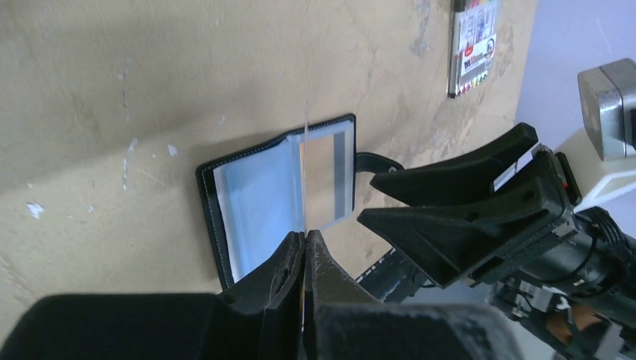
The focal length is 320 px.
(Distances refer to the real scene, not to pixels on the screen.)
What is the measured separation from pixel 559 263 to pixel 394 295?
283 millimetres

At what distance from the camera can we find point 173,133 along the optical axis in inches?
7.61

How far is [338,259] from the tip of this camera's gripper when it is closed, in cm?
21.8

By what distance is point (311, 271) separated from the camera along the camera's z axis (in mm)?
92

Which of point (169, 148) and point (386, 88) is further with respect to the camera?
point (386, 88)

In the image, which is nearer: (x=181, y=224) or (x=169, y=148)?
(x=169, y=148)

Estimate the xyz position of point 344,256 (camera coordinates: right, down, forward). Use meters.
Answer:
(0.024, 0.083, 0.362)

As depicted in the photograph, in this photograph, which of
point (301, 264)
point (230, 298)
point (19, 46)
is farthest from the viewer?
point (19, 46)

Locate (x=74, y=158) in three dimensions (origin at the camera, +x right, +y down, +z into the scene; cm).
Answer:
(-12.7, -1.3, 16.3)

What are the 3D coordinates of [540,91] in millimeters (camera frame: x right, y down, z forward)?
(408, -173, 598)

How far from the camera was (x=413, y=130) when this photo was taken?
0.382 m

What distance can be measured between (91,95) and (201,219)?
0.326 ft

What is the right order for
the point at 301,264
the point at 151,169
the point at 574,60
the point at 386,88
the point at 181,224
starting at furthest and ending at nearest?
1. the point at 574,60
2. the point at 386,88
3. the point at 181,224
4. the point at 151,169
5. the point at 301,264

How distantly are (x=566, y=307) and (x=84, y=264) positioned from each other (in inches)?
58.28

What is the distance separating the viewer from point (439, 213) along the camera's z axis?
21.4cm

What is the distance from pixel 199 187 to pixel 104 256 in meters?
0.067

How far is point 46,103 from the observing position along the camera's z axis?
149 mm

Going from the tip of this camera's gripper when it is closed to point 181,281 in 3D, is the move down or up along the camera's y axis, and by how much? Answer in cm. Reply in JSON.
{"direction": "down", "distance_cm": 4.5}

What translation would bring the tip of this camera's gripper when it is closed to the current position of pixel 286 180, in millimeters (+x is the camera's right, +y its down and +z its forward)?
(-21, -27, 102)

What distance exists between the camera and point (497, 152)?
225 millimetres

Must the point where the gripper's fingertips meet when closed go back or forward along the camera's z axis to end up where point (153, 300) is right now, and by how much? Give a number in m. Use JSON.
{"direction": "back", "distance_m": 0.116}

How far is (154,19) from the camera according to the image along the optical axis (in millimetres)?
169

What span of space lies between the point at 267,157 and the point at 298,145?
32mm

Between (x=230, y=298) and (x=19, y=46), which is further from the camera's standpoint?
(x=19, y=46)

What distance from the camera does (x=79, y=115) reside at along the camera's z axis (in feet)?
0.522

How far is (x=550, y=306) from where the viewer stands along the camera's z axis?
1.209m

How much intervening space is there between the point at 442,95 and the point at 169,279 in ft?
1.177
